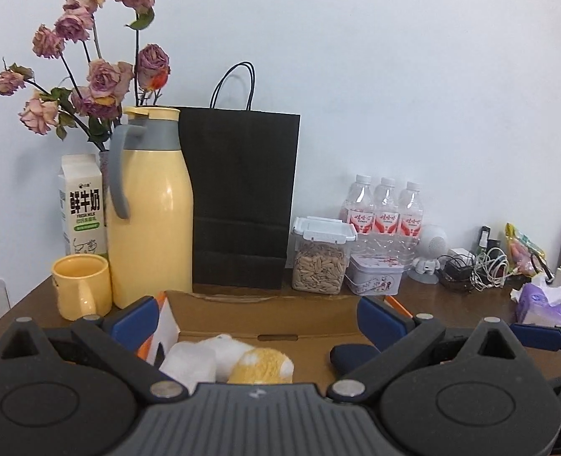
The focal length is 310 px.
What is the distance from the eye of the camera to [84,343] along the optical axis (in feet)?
0.234

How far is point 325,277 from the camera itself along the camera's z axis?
579 millimetres

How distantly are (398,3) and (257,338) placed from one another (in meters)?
0.778

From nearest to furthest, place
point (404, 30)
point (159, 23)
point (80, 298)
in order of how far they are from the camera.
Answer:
point (80, 298), point (159, 23), point (404, 30)

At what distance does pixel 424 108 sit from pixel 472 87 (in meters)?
0.178

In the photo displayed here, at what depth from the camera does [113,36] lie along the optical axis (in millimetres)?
531

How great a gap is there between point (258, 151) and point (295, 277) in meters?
0.243

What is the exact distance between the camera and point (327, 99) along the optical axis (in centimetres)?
62.2

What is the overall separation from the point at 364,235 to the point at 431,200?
0.706 ft

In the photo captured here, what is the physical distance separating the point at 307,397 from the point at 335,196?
64.1cm

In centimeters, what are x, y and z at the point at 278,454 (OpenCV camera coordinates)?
(0.0, 3.8, 4.2)

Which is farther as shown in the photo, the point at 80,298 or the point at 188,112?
the point at 188,112

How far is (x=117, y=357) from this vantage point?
0.221 ft

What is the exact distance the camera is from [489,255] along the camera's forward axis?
0.689 m

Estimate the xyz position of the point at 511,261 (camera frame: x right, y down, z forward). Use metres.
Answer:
(0.647, 0.095, 0.691)

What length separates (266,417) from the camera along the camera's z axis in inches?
2.04

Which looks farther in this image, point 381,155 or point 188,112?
point 381,155

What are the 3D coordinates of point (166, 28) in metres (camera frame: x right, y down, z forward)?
(-0.241, -0.435, 0.545)

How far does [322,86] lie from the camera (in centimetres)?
61.4

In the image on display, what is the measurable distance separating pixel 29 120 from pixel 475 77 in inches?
38.38

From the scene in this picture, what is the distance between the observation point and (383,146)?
2.162 ft

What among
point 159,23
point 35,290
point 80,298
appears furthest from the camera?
point 159,23

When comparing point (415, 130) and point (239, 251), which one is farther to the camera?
point (415, 130)
